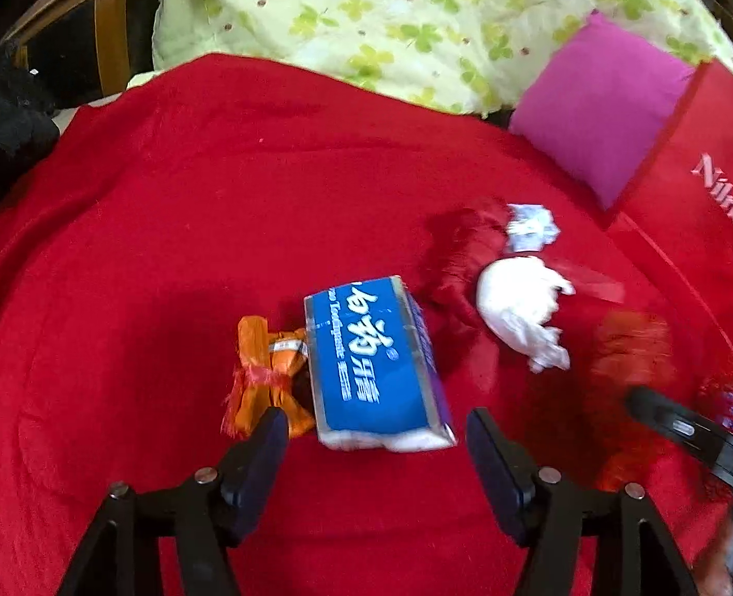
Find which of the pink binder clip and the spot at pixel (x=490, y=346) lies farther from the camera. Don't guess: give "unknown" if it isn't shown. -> unknown
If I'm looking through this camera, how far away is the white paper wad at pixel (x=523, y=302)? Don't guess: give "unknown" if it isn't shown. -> about 174mm
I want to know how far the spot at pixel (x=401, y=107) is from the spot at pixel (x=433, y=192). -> about 280mm
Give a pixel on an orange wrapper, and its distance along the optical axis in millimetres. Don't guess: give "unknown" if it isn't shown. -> (x=263, y=373), 160mm
